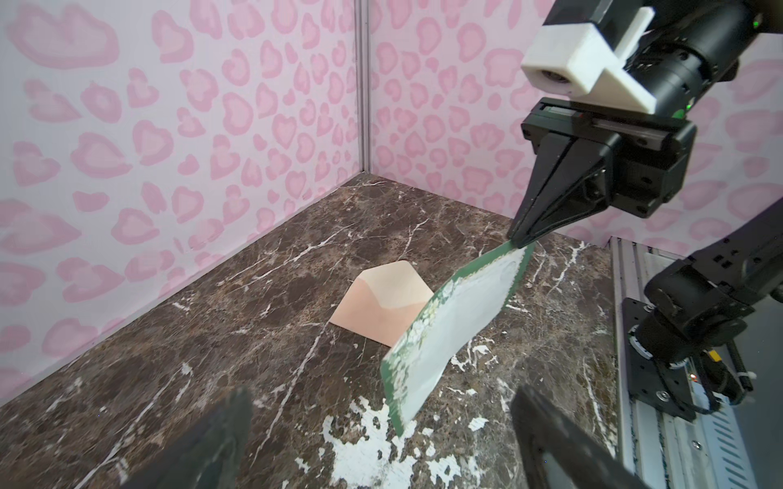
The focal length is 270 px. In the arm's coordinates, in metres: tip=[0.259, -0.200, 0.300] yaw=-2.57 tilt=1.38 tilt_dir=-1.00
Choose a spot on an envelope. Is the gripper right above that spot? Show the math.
Envelope: pixel (381, 305)
Going straight down, the gripper lands: below the image
Gap right in the image ≈ 0.008 m
Gap up in the image ≈ 0.288 m
Image right, in the arm's axes = (cos(yaw), sin(yaw)) = (cos(-2.57), sin(-2.57)) = (-0.841, -0.541)
Image up, in the arm's axes = (-sin(yaw), cos(yaw)) = (0.541, -0.841)
Move = gap right × image right + gap up × image up = 0.008 × (-0.841, -0.541) + 0.288 × (0.541, -0.841) = (0.149, -0.247) m
Goal = tip + move = (0.259, -0.200) + (0.149, -0.247) = (0.408, -0.447) m
Length of the move = √(0.149² + (-0.247)²) = 0.288 m
Lined up (within 0.02 m)? 0.288 ≥ 0.02, so no
